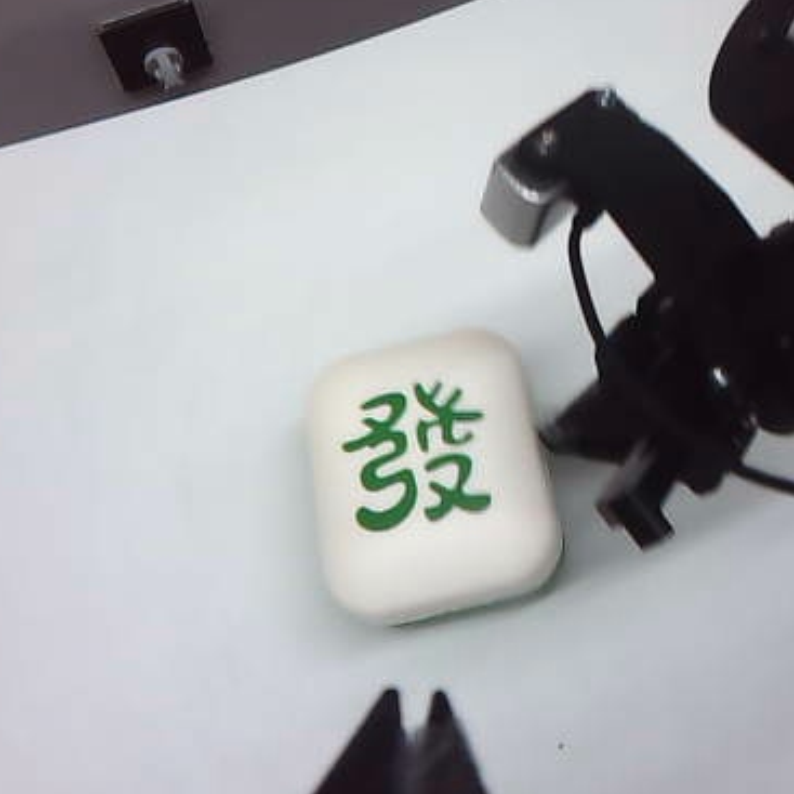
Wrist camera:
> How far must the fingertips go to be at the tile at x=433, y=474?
roughly 0.276 m
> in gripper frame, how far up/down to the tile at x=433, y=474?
0.147 m down
